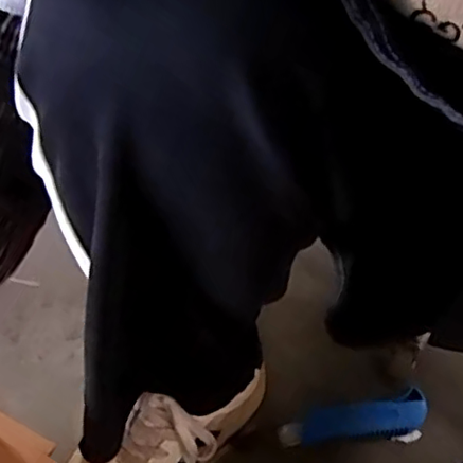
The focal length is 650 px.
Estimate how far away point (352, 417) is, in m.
0.584
